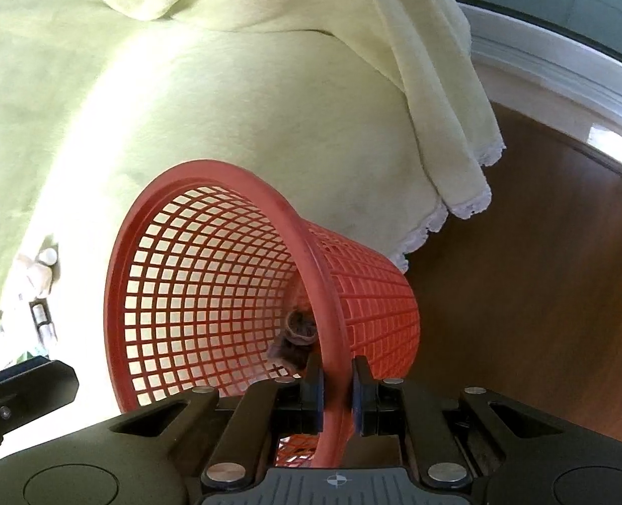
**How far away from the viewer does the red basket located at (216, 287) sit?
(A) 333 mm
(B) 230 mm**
(B)

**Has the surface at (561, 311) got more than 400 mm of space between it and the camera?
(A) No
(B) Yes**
(B)

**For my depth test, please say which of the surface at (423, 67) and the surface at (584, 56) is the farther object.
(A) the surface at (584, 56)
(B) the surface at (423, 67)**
(A)

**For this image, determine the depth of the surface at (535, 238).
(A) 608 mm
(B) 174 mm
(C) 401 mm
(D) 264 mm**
(A)

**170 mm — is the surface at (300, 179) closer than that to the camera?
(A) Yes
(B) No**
(B)

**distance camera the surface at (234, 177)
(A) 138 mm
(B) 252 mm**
(A)

